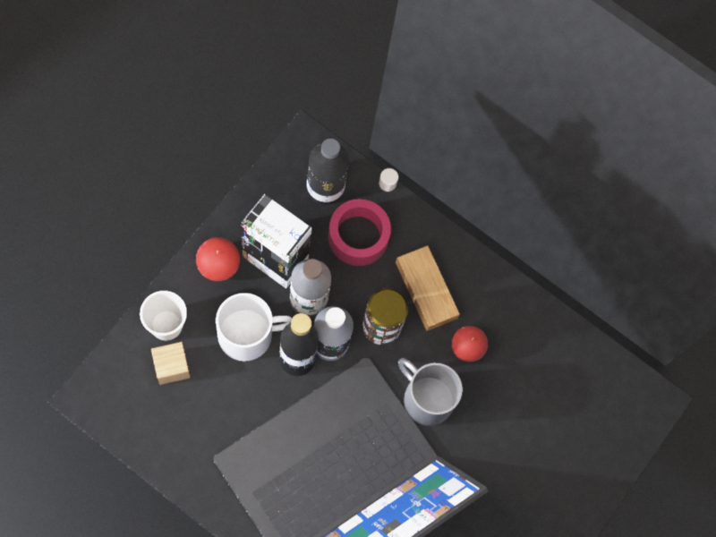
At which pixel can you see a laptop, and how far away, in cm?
[345, 466], 217.3 cm

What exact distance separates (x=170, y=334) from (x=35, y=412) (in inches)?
36.86

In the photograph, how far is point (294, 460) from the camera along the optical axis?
217.2 centimetres

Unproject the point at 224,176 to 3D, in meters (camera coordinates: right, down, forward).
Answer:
(-0.318, -0.218, 3.164)

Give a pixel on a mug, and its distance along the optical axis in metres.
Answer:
(246,327), 2.241 metres

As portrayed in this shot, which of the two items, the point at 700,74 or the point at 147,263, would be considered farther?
the point at 147,263

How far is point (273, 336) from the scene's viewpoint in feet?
7.362

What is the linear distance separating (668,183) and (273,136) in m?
1.115

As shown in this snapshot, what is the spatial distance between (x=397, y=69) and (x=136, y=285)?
0.807m

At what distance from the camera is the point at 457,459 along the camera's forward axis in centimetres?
220.3

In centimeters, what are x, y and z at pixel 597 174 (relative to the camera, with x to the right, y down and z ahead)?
(46.0, -18.0, 256.0)

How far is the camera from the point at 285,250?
2.104 metres

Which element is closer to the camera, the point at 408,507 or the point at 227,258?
the point at 408,507

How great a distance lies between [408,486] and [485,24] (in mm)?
833

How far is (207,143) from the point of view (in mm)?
3186

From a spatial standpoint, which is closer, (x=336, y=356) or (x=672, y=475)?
(x=336, y=356)

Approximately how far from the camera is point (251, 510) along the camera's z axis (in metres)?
2.143

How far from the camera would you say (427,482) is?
2122 mm

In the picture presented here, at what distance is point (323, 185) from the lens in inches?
87.91
